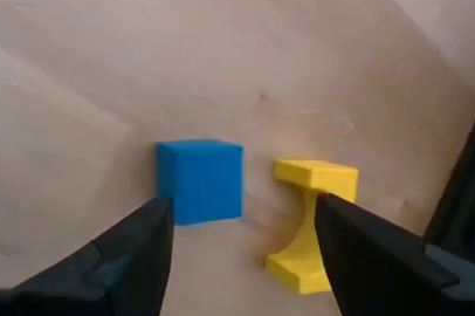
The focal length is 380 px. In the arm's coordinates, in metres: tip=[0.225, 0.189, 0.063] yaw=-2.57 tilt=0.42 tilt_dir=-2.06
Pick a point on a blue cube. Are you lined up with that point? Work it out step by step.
Blue cube: at (199, 164)
Where the gripper would land: (200, 176)
Error right in the picture ≈ 0.000 m
Error up in the picture ≈ 0.005 m
Picture right, in the arm's axes = (cos(yaw), sin(yaw)) = (cos(-2.57), sin(-2.57)) = (-0.841, -0.541)
Picture up, in the arm's axes = (-sin(yaw), cos(yaw)) = (0.541, -0.841)
Move = error right * picture right + error up * picture up = 0.000 * (-0.841, -0.541) + 0.005 * (0.541, -0.841) = (0.003, -0.004) m
Goal = tip + move = (0.225, 0.189) + (0.003, -0.004) = (0.228, 0.185) m
Distance to move = sqrt(0.003^2 + (-0.004)^2) = 0.005 m
Lined up (within 0.02 m)? 0.005 < 0.02, so yes
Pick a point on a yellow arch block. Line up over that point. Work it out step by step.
Yellow arch block: at (316, 176)
Where the gripper would land: (200, 176)
Error right in the picture ≈ 0.059 m
Error up in the picture ≈ -0.006 m
Picture right, in the arm's axes = (cos(yaw), sin(yaw)) = (cos(-2.57), sin(-2.57)) = (-0.841, -0.541)
Picture up, in the arm's axes = (-sin(yaw), cos(yaw)) = (0.541, -0.841)
Move = error right * picture right + error up * picture up = 0.059 * (-0.841, -0.541) + (-0.006) * (0.541, -0.841) = (-0.053, -0.027) m
Goal = tip + move = (0.225, 0.189) + (-0.053, -0.027) = (0.172, 0.162) m
Distance to move = sqrt((-0.053)^2 + (-0.027)^2) = 0.059 m
Lined up to begin with (within 0.02 m)? 0.059 >= 0.02, so no
